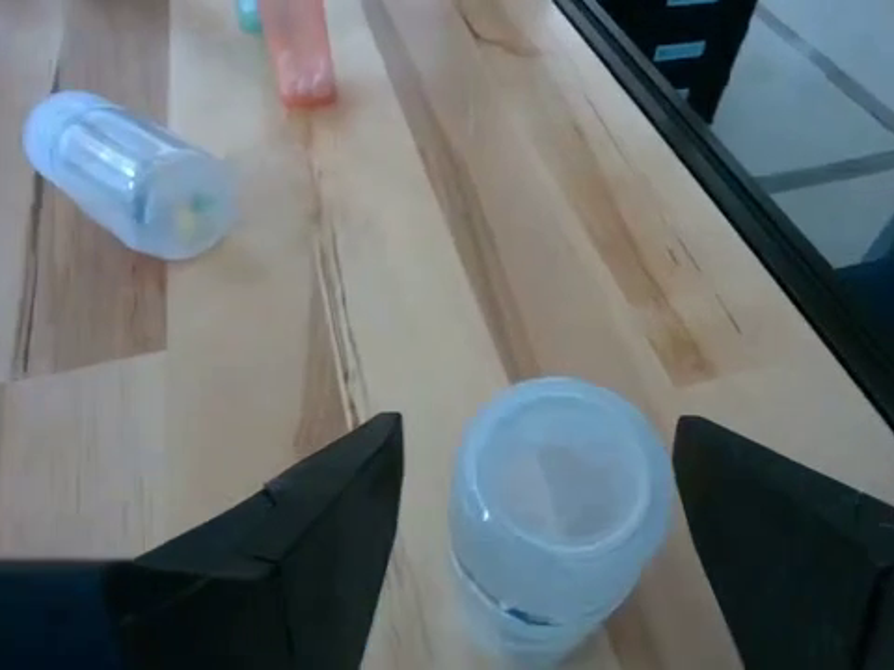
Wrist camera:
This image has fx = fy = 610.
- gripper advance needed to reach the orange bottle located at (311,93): 15.6 cm.
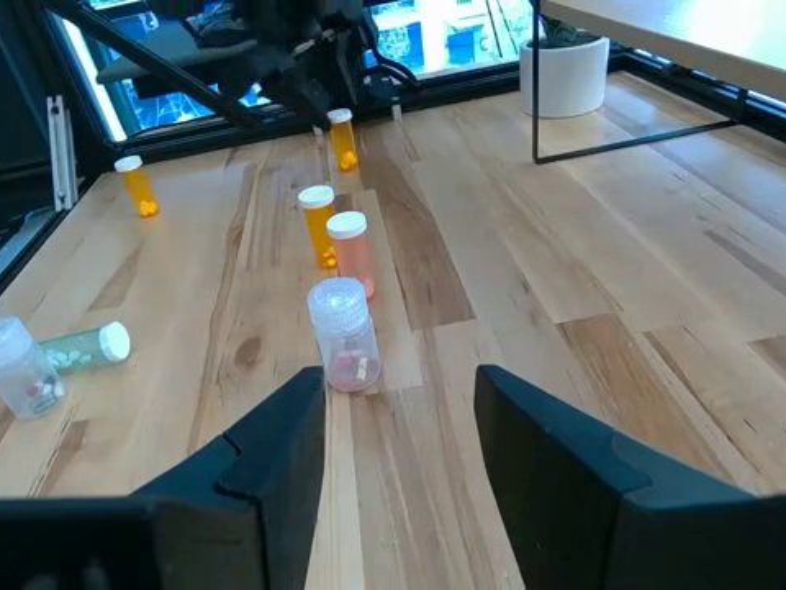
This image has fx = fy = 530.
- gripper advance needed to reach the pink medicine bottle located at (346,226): 24.4 cm.
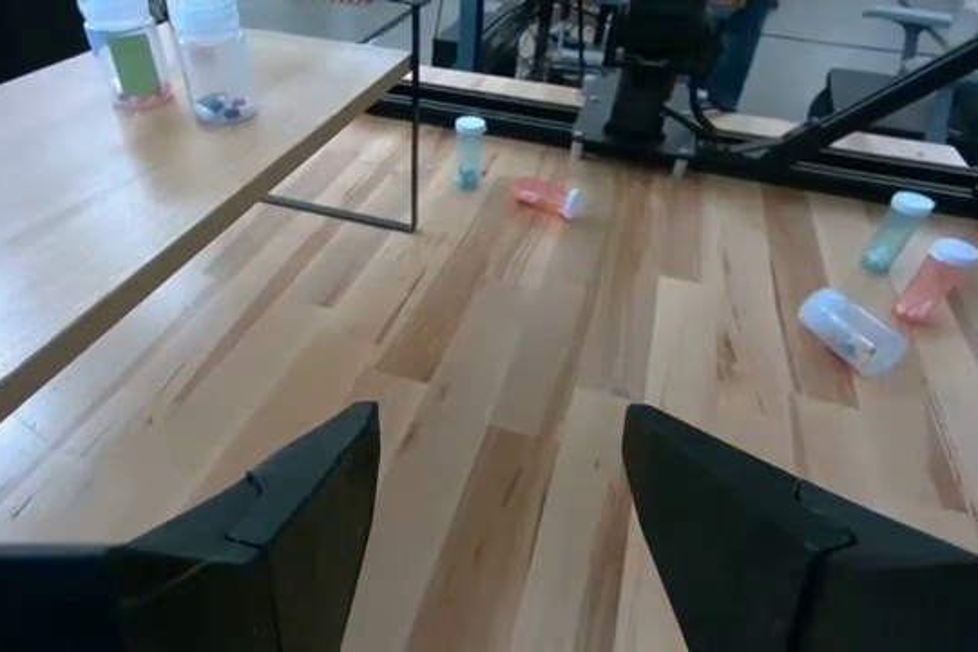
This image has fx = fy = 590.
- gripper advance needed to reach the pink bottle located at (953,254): 29.3 cm.
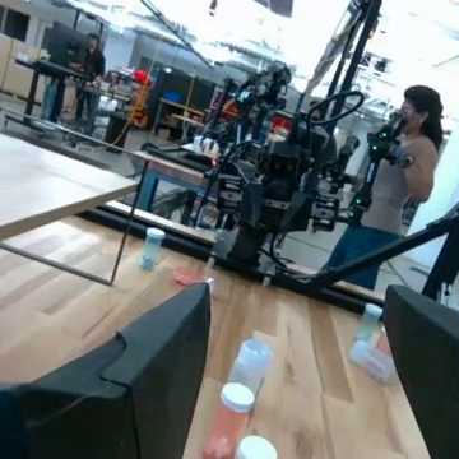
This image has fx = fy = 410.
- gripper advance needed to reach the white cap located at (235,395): 16.2 cm.
